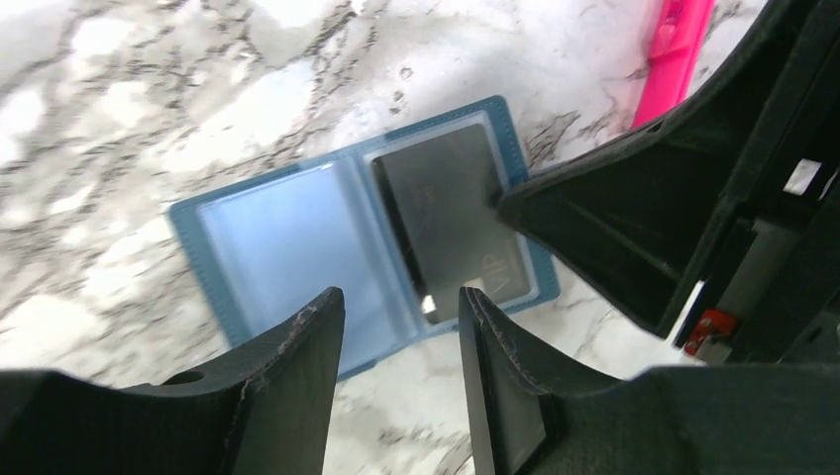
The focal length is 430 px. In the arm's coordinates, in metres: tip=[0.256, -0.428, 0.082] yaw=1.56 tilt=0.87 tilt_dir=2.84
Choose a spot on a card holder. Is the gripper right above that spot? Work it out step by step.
Card holder: pixel (368, 222)
Where the gripper would land: (369, 276)
Error right in the picture ≈ 0.000 m
Error up in the picture ≈ 0.025 m
Picture right, in the arm's axes = (cos(yaw), sin(yaw)) = (cos(1.56), sin(1.56)) = (0.011, 1.000)
Picture up, in the arm's axes = (-sin(yaw), cos(yaw)) = (-1.000, 0.011)
Move = error right × picture right + error up × picture up = 0.000 × (0.011, 1.000) + 0.025 × (-1.000, 0.011) = (-0.025, 0.000) m
Target = tip + move = (0.256, -0.428) + (-0.025, 0.000) = (0.231, -0.428) m
Length of the move = √((-0.025)² + 0.000²) = 0.025 m
Lined up (within 0.02 m)? 0.025 ≥ 0.02, so no
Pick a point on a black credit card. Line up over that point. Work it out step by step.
Black credit card: pixel (439, 185)
Where the gripper would land: (369, 276)
Error right in the picture ≈ 0.031 m
Error up in the picture ≈ 0.042 m
Picture right, in the arm's axes = (cos(yaw), sin(yaw)) = (cos(1.56), sin(1.56)) = (0.011, 1.000)
Picture up, in the arm's axes = (-sin(yaw), cos(yaw)) = (-1.000, 0.011)
Move = error right × picture right + error up × picture up = 0.031 × (0.011, 1.000) + 0.042 × (-1.000, 0.011) = (-0.042, 0.031) m
Target = tip + move = (0.256, -0.428) + (-0.042, 0.031) = (0.214, -0.397) m
Length of the move = √((-0.042)² + 0.031²) = 0.052 m
Already lined up (within 0.02 m)? 0.052 ≥ 0.02, so no
